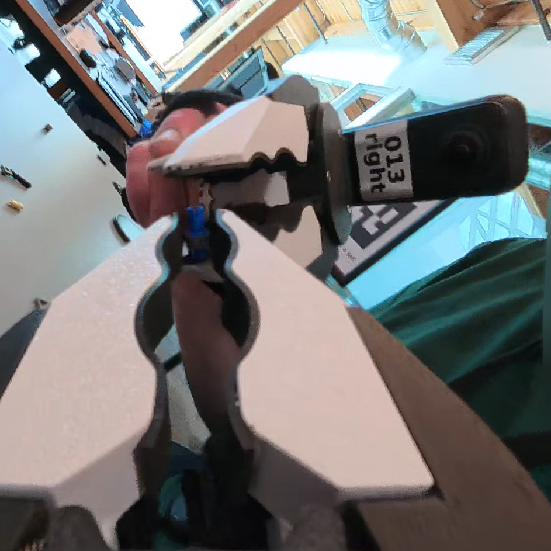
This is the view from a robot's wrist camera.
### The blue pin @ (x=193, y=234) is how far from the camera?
It's 13.7 cm away.

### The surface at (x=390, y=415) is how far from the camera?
It's 7.7 cm away.

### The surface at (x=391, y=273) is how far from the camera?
It's 319.7 cm away.

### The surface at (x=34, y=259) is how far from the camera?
It's 32.4 cm away.

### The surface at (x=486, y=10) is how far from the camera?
It's 419.1 cm away.

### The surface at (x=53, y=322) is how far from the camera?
It's 8.5 cm away.

